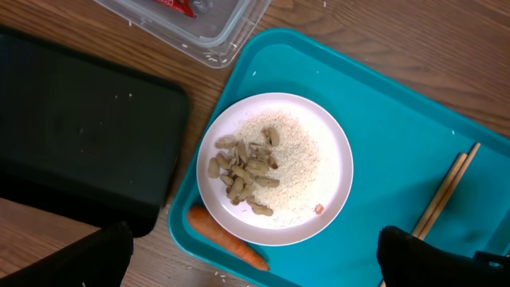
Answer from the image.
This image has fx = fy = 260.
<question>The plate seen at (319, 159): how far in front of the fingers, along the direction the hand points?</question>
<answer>roughly 20.8cm</answer>
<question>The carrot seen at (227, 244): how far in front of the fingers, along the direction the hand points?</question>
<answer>roughly 16.0cm</answer>
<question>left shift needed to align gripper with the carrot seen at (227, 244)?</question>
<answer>yes</answer>
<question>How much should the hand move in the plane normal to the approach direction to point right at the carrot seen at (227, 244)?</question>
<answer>left 3.4cm, then down 17.8cm</answer>
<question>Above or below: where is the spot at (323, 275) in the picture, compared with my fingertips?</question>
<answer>below</answer>
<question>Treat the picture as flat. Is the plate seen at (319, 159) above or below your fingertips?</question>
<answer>above</answer>
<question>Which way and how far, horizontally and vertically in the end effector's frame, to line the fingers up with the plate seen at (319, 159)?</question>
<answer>right 8.0cm, then down 8.6cm</answer>
